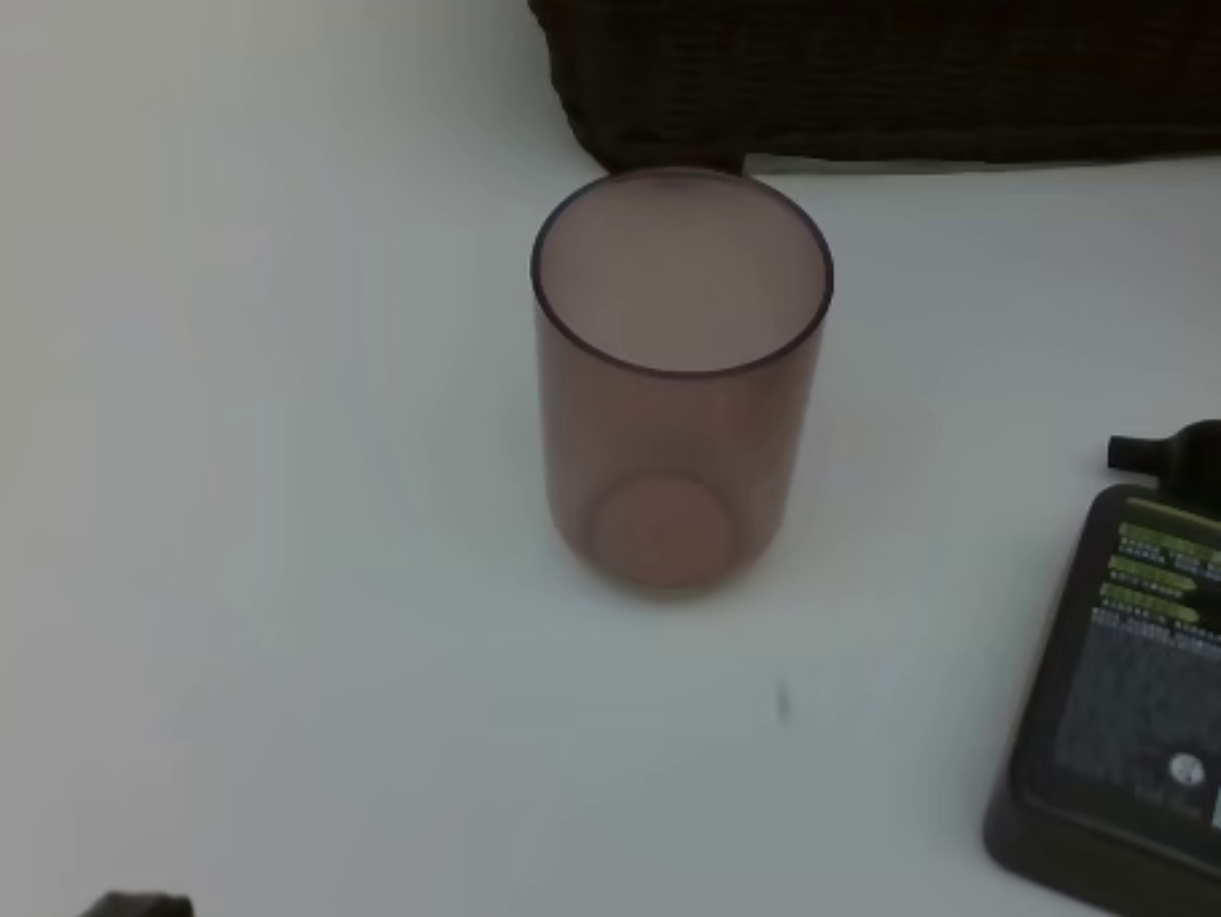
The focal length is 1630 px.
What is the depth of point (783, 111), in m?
0.504
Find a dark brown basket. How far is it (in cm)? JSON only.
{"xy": [999, 22], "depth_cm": 47.6}
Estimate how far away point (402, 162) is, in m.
0.526
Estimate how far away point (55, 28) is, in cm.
55.3
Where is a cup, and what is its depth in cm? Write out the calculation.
Pixel: (681, 283)
Endpoints: (683, 170), (683, 590)
Size in pixels = 590 - 170 = 420 px
Real size: about 10.8 cm
Depth = focal length * real size / size in pixels = 1630 * 10.8 / 420 = 41.9 cm
